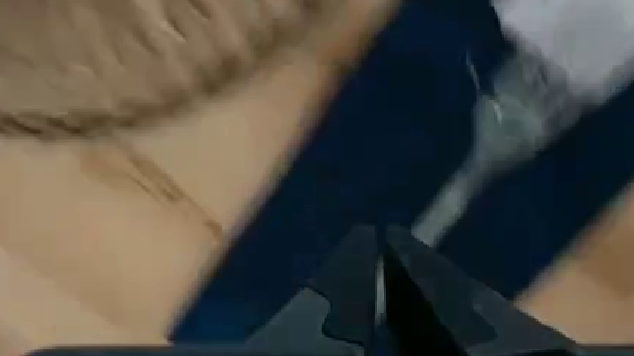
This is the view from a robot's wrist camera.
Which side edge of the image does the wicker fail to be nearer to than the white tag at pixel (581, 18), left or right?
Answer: right
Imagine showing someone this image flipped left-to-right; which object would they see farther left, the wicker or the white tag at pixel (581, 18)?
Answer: the white tag
